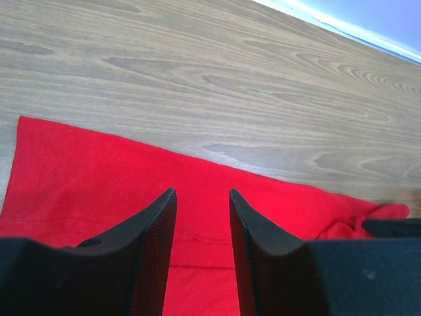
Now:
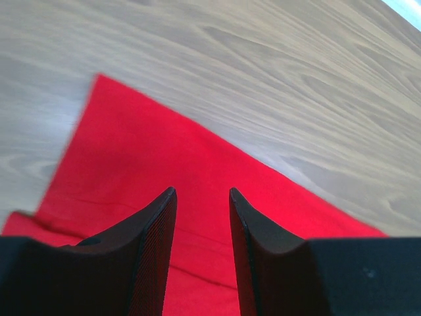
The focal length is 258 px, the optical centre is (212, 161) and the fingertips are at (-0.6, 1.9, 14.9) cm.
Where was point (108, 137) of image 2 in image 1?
[44, 165]
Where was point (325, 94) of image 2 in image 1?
[227, 86]
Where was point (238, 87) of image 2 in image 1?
[148, 99]
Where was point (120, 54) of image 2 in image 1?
[37, 98]
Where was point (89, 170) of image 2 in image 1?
[31, 196]
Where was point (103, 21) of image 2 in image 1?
[14, 74]
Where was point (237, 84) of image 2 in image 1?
[146, 97]
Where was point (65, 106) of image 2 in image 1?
out of view
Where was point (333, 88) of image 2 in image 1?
[233, 80]
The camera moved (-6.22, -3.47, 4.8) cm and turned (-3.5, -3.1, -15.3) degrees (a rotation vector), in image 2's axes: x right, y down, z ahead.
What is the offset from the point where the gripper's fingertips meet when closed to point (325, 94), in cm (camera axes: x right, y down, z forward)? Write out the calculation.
Same point in image 1: (227, 86)
Lens distortion: small
With the camera's turn undone = (227, 86) rotated by (3.5, 3.1, 15.3) degrees = (263, 77)
Shift in x = 263 - 325 = -62 px
Pixels from centre = 263 - 212 = 51 px
Depth = (focal length * move right - pixels from centre * move ahead) / shift = (258 * (-6.22) - 51 * 4.8) / (-62) = (-1604.76 - 244.8) / (-62) = -1849.56 / (-62) = 29.8 cm
Right of the camera = (x - centre x) * depth / focal length = (325 - 212) * 29.8 / 258 = 13.1 cm
Down from the camera = (y - centre y) * depth / focal length = (94 - 161) * 29.8 / 258 = -7.7 cm
From the fingertips = (right, down, depth) - fingertips = (13.1, -7.7, 29.8) - (-0.6, 1.9, 14.9) = (13.7, -9.6, 14.9) cm
Between the fingers? no
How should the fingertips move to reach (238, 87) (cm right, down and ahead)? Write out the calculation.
Same point in image 1: (148, 99)
Lens distortion: small
With the camera's turn undone = (148, 99) rotated by (3.5, 3.1, 15.3) degrees = (182, 70)
Shift in x = 182 - 238 = -56 px
Pixels from centre = 182 - 212 = -30 px
Depth = (focal length * move right - pixels from centre * move ahead) / shift = (258 * (-6.22) - (-30) * 4.8) / (-56) = (-1604.76 - (-144)) / (-56) = -1460.76 / (-56) = 26.1 cm
Right of the camera = (x - centre x) * depth / focal length = (238 - 212) * 26.1 / 258 = 2.6 cm
Down from the camera = (y - centre y) * depth / focal length = (87 - 161) * 26.1 / 258 = -7.5 cm
From the fingertips = (right, down, depth) - fingertips = (2.6, -7.5, 26.1) - (-0.6, 1.9, 14.9) = (3.2, -9.4, 11.2) cm
Between the fingers? no
